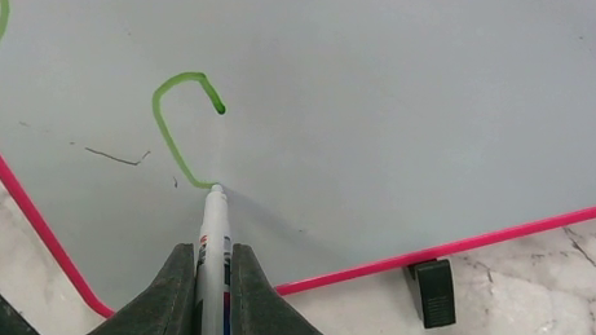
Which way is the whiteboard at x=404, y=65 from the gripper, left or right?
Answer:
Right
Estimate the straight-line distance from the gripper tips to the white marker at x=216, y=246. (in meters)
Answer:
0.006 m
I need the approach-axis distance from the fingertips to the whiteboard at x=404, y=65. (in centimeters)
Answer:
5.6 cm
